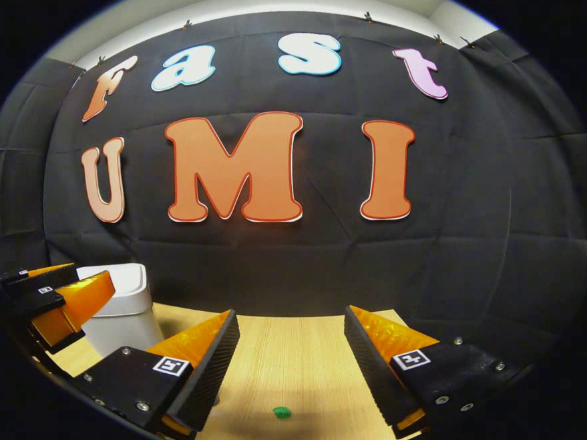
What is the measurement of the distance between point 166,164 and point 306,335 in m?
0.609

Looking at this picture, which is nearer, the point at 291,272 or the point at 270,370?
the point at 270,370

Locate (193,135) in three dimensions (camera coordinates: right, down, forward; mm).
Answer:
(-231, -222, 423)

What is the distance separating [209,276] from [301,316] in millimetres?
290

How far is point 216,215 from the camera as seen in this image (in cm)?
48.2

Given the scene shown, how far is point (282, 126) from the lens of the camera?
41.8 cm

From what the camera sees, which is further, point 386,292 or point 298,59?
point 386,292

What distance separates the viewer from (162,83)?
38.6cm

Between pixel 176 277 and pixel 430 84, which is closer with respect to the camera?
pixel 430 84

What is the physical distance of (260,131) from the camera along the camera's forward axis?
421 millimetres

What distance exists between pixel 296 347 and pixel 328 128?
57.4 cm

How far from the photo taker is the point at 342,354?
1.285 feet

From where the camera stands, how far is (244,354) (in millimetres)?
401

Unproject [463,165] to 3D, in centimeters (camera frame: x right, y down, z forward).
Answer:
(45.6, -16.3, 42.2)

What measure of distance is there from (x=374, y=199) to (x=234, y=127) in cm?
36.1

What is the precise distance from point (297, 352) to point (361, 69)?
77.6 cm

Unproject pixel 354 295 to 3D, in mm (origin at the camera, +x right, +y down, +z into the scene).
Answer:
(168, 231, 531)

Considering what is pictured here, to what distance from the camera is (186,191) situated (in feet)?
1.515

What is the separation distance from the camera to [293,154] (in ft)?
1.433

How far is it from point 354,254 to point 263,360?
1.174 feet

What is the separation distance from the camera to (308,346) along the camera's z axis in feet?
1.416
